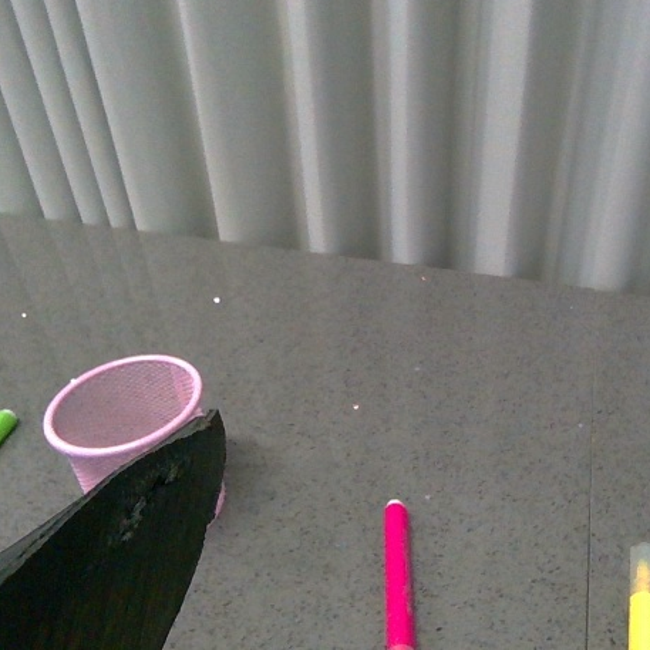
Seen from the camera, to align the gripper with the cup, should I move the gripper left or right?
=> left
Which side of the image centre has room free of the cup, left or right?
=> right
